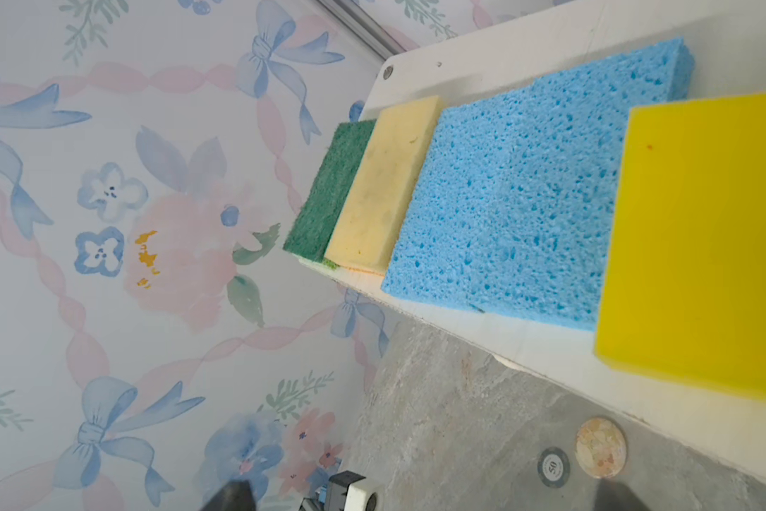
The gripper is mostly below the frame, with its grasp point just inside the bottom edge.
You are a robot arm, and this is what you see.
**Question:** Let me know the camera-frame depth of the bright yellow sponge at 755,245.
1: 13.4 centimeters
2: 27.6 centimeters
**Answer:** 1

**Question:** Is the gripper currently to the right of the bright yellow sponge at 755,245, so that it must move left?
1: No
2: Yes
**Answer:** 1

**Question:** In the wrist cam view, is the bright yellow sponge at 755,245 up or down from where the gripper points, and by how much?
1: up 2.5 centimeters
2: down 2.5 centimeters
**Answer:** 1

